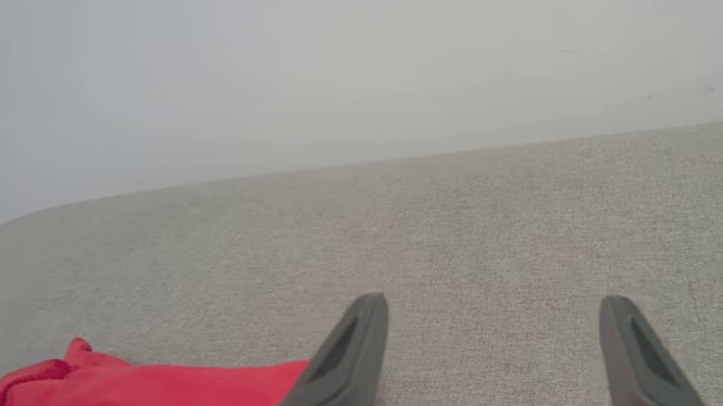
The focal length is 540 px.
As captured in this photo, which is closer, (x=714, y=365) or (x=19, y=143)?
(x=714, y=365)

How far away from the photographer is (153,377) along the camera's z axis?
30.1cm

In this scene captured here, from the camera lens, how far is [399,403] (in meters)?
0.264

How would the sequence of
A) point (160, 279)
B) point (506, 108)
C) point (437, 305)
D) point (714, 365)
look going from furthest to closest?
point (506, 108), point (160, 279), point (437, 305), point (714, 365)

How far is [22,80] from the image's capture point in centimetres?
80.2

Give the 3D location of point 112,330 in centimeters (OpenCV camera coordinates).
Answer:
(-16.5, 8.7, 40.6)

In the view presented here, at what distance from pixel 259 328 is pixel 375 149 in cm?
39.7

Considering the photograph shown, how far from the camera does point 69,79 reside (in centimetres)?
77.8

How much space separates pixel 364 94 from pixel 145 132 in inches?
12.53

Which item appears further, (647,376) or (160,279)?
(160,279)

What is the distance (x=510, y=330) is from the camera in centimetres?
27.0

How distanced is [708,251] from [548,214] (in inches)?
3.97

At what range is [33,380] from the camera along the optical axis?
31.4cm

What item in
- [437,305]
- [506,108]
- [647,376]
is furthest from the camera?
[506,108]

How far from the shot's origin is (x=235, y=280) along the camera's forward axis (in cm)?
39.7

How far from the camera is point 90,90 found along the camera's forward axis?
0.779 meters

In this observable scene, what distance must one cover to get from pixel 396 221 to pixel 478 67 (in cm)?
29.2

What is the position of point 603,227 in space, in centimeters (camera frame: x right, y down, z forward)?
(14.7, 1.5, 30.7)

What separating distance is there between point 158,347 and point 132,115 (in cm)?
49.6

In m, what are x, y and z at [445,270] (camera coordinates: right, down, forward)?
(0.051, 0.042, 0.324)

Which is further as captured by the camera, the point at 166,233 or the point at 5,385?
the point at 166,233

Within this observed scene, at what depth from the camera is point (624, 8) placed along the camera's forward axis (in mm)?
515

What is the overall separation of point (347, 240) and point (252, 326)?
0.084 meters
